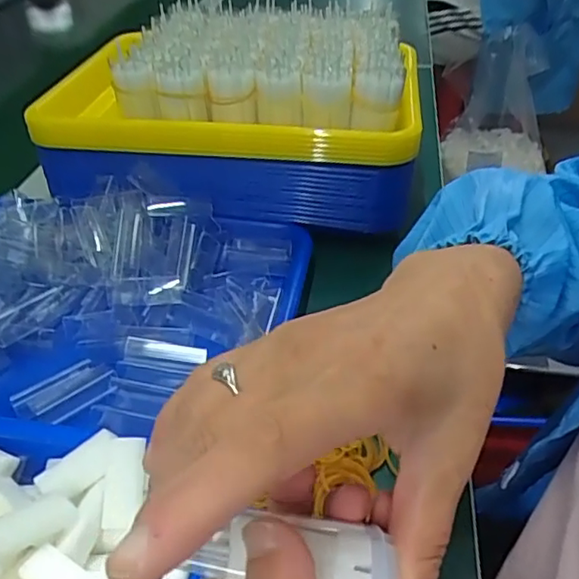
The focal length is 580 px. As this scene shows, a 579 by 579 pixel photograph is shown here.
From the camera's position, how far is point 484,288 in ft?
0.73

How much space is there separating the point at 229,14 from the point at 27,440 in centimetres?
47.5

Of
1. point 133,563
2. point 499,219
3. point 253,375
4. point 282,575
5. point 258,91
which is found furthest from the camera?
point 258,91

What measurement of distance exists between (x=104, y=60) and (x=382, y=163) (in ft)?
0.83

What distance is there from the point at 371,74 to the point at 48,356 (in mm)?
326

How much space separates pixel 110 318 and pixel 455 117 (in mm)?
1597

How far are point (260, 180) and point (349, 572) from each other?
36.1 cm

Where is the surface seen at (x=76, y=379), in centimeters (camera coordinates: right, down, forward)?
(-14.4, 6.1, 39.6)

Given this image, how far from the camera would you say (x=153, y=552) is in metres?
0.13

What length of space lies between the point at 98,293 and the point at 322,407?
324 millimetres

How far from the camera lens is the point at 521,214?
0.28 metres

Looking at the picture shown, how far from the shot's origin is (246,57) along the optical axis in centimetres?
50.5

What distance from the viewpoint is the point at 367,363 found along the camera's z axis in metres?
0.18

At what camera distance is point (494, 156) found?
1.71 meters

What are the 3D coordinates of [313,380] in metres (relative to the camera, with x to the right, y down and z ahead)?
(0.007, 0.027, 0.171)

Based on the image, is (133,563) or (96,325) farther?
(96,325)

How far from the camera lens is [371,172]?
0.47 meters

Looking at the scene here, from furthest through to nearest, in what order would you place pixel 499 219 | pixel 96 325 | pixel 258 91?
pixel 258 91
pixel 96 325
pixel 499 219

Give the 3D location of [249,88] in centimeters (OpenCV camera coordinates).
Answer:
(-3.3, -16.6, 48.2)

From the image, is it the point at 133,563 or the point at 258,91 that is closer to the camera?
the point at 133,563

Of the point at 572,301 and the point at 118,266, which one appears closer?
the point at 572,301

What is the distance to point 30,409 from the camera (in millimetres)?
383

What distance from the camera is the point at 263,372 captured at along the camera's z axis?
193 mm
